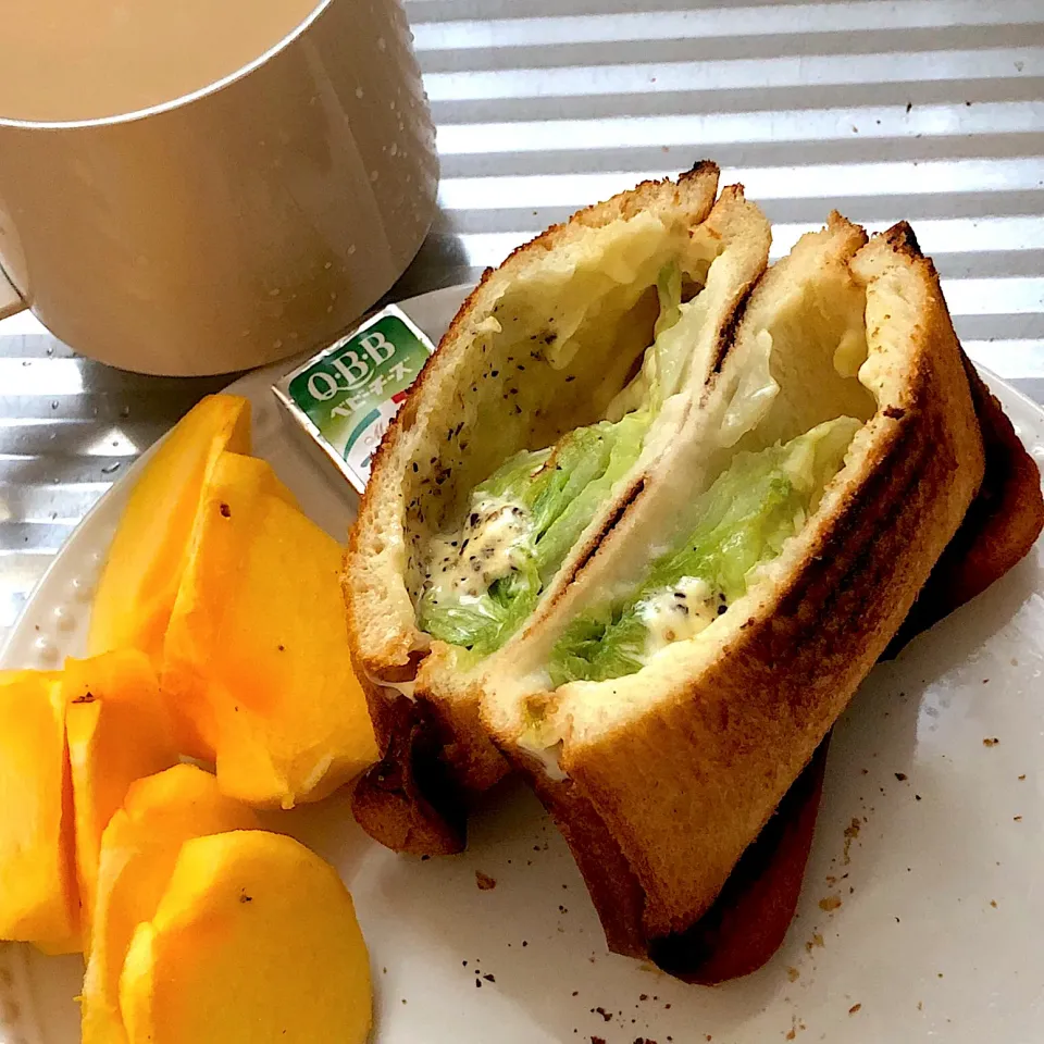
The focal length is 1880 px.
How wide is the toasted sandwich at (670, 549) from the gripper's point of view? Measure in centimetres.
Probably around 8.8 centimetres.
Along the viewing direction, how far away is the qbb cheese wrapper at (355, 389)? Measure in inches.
I'd estimate 14.2 inches.
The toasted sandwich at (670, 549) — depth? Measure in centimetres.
About 30.4 centimetres from the camera.
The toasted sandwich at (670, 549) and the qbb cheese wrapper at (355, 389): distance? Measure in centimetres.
Roughly 8.6 centimetres in a straight line.
